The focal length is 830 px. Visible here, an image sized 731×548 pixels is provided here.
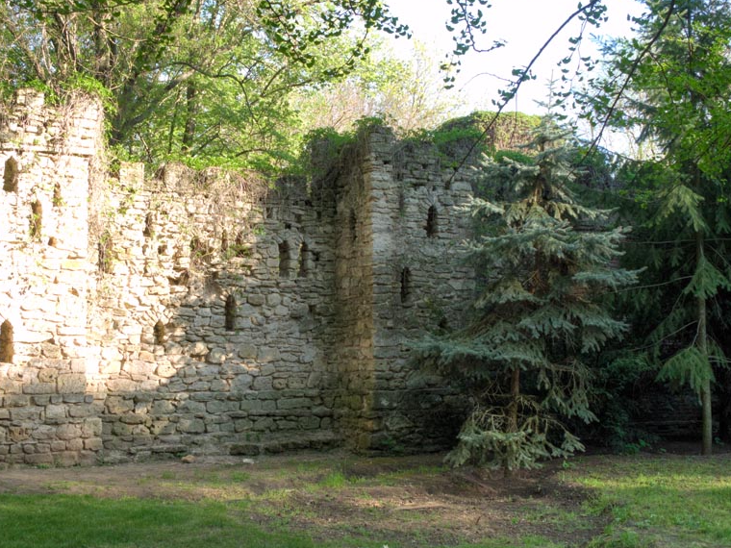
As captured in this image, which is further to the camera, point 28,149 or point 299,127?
point 299,127

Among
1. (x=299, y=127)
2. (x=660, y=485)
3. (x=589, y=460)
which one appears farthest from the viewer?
(x=299, y=127)

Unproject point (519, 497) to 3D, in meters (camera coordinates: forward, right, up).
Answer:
(9.69, 1.78, -2.59)

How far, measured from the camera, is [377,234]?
1298 cm

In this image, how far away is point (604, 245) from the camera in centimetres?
1090

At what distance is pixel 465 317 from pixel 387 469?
254 centimetres

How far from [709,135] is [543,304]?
4379 millimetres

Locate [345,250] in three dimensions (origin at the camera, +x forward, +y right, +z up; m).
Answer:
(13.60, -0.33, 0.39)

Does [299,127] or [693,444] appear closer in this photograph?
[693,444]

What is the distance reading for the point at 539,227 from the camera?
424 inches

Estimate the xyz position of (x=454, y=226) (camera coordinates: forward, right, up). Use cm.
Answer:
(1370, 146, 79)

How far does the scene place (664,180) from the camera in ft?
37.6

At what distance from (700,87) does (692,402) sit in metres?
9.33

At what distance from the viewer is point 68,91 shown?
1134 centimetres

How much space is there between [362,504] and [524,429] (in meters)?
2.61

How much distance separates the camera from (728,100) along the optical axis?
7786mm

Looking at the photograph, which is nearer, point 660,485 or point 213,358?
point 660,485

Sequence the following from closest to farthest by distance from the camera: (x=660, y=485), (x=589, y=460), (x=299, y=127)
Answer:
(x=660, y=485)
(x=589, y=460)
(x=299, y=127)

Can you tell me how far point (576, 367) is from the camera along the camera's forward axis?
11145 mm

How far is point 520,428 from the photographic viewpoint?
10.9 metres

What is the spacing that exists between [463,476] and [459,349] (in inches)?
62.3

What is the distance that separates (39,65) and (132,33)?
326cm

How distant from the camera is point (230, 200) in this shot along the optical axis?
1312 centimetres
